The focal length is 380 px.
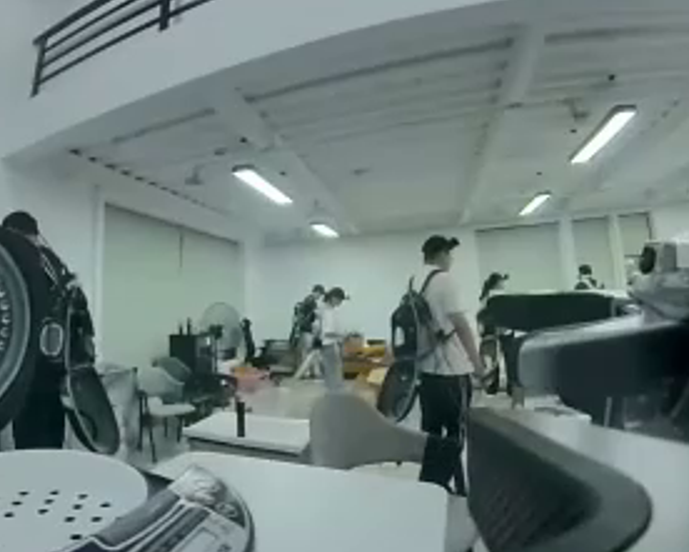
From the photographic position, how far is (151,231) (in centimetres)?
414.3

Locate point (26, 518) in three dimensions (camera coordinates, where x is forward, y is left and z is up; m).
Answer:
(0.253, 0.288, -0.253)

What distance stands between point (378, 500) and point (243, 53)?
1.974 metres

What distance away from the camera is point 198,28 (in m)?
1.799

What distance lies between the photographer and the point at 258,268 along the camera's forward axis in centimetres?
644.6

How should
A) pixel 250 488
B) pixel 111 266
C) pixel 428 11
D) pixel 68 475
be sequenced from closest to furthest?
1. pixel 68 475
2. pixel 250 488
3. pixel 428 11
4. pixel 111 266

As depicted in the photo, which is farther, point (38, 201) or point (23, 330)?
point (38, 201)

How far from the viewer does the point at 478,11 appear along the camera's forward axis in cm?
153.3

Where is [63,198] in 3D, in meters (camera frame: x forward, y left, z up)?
(2.812, 2.573, 0.701)

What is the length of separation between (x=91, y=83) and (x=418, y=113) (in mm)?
2532

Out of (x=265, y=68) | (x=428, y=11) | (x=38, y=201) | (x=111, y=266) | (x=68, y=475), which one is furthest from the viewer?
(x=111, y=266)

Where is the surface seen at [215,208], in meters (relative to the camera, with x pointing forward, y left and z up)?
(5.302, 1.873, 0.997)

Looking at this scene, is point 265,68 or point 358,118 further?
point 358,118

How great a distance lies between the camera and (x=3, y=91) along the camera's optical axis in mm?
2088

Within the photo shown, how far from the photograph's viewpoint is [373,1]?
1.587 meters

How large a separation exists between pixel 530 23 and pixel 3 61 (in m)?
3.883

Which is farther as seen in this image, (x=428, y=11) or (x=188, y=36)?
(x=188, y=36)

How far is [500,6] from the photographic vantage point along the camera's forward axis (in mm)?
1498

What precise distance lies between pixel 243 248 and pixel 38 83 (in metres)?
4.104

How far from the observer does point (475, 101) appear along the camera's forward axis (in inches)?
111.90

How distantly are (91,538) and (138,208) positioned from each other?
4352 millimetres

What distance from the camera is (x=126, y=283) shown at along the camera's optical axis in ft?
12.159

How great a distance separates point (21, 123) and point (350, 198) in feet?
13.234
